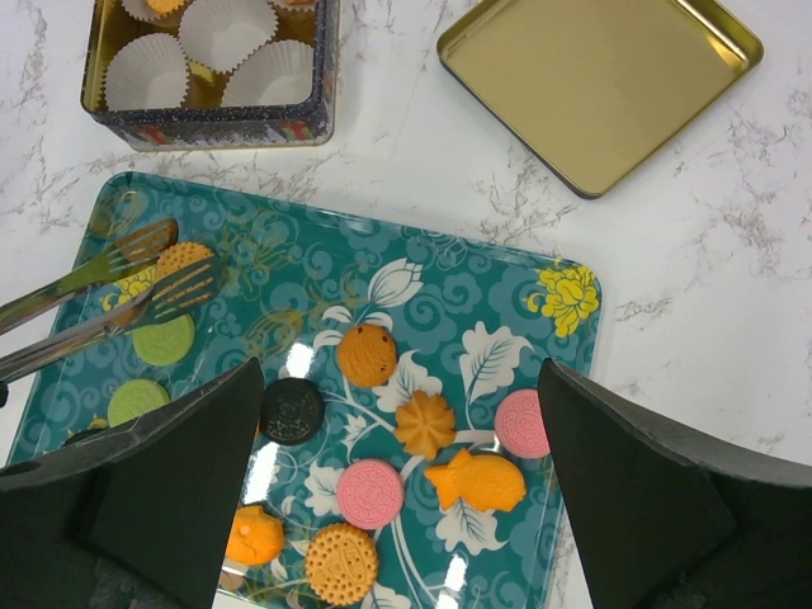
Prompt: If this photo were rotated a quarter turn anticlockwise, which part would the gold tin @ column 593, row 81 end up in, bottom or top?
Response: top

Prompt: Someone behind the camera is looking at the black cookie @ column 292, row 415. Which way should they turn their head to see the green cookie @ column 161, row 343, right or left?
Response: left

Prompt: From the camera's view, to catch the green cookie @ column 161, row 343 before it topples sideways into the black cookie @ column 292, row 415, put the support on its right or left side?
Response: right

